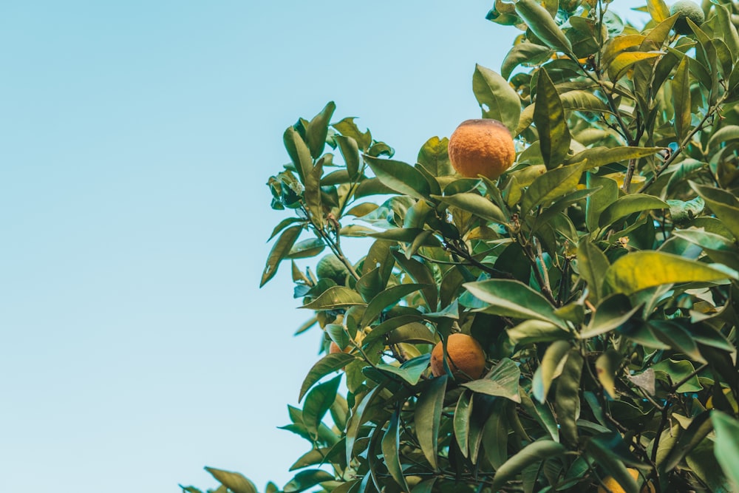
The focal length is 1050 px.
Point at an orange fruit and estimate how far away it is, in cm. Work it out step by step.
Pixel: (481, 148)
Endpoints: (448, 148), (515, 149)
Apparent span = sqrt((515 - 448)**2 + (149 - 148)**2) = 67 px
Actual span ~ 7.6 cm
Depth = focal length * actual span / apparent span = 1050 * 7.6 / 67 = 119.1 cm
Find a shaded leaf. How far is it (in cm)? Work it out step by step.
Pixel: (513, 300)
Endpoints: (463, 284), (564, 325)
Apparent span = sqrt((564 - 463)**2 + (325 - 284)**2) = 109 px
Actual span ~ 10.3 cm
Depth = focal length * actual span / apparent span = 1050 * 10.3 / 109 = 99.2 cm
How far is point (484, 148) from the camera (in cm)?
119.0
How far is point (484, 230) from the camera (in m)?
1.279
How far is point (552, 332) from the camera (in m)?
1.011
